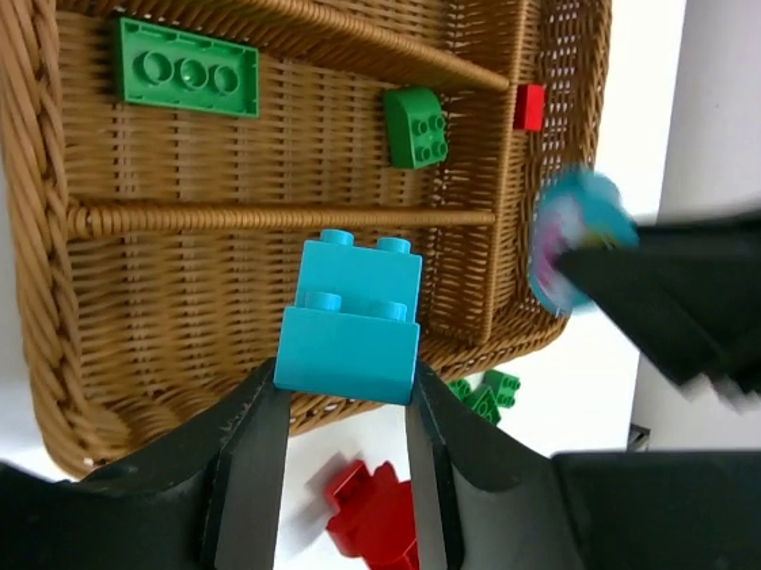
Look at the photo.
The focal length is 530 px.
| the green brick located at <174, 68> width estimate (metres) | 0.031 |
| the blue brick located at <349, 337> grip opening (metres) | 0.030 |
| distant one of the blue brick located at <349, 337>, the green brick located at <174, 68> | green brick |
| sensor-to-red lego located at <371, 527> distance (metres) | 0.337 |
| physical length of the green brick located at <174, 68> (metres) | 0.064 |
